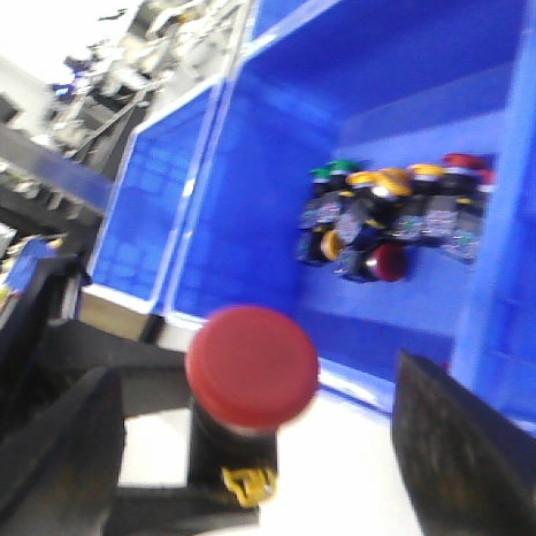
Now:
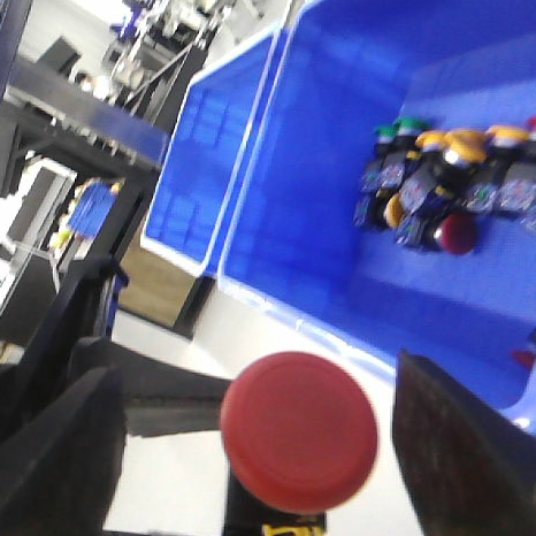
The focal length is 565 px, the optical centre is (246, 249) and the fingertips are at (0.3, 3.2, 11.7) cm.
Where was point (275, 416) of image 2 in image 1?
[231, 354]
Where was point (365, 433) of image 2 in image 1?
[308, 365]
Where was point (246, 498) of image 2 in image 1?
[205, 444]
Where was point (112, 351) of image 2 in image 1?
[81, 330]
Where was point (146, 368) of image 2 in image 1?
[113, 344]
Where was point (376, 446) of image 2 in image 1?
[315, 376]
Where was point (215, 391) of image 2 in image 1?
[179, 361]
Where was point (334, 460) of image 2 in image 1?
[280, 386]
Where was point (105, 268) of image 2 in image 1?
[70, 267]
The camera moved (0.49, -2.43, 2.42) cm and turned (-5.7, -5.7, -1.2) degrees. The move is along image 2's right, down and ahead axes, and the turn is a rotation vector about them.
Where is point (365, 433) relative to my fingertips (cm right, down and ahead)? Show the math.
Same point in image 1: (308, 365)
Lens distortion: small
With the camera's turn undone = (308, 365) rotated by (5.7, 5.7, 1.2) degrees = (362, 311)
Disparity in y = 311 − 433 = -122 px
Pixels from centre = 311 − 249 = 62 px
Depth = (focal length × move down − pixels from centre × move ahead) ÷ disparity = (565 × (-2.43) − 62 × 2.42) ÷ (-122) = (-1372.95 − 150.04) ÷ (-122) = -1522.99 ÷ (-122) = 12.5 cm
Right of the camera = (x − centre x) × depth ÷ focal length = (365 − 246) × 12.5 ÷ 565 = 2.6 cm
Down from the camera = (y − centre y) × depth ÷ focal length = (433 − 249) × 12.5 ÷ 565 = 4.1 cm
From the fingertips = (right, down, depth) − fingertips = (2.6, 4.1, 12.5) − (0.3, 3.2, 11.7) = (2.3, 0.9, 0.8) cm
Between the fingers? maybe
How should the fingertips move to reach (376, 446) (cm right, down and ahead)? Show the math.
Same point in image 1: (315, 376)
Lens distortion: small
With the camera's turn undone = (315, 376) rotated by (5.7, 5.7, 1.2) degrees = (369, 322)
Disparity in y = 322 − 446 = -124 px
Pixels from centre = 322 − 249 = 73 px
Depth = (focal length × move down − pixels from centre × move ahead) ÷ disparity = (565 × (-2.43) − 73 × 2.42) ÷ (-124) = (-1372.95 − 176.66) ÷ (-124) = -1549.61 ÷ (-124) = 12.5 cm
Right of the camera = (x − centre x) × depth ÷ focal length = (376 − 246) × 12.5 ÷ 565 = 2.9 cm
Down from the camera = (y − centre y) × depth ÷ focal length = (446 − 249) × 12.5 ÷ 565 = 4.4 cm
From the fingertips = (right, down, depth) − fingertips = (2.9, 4.4, 12.5) − (0.3, 3.2, 11.7) = (2.6, 1.2, 0.8) cm
Between the fingers? maybe
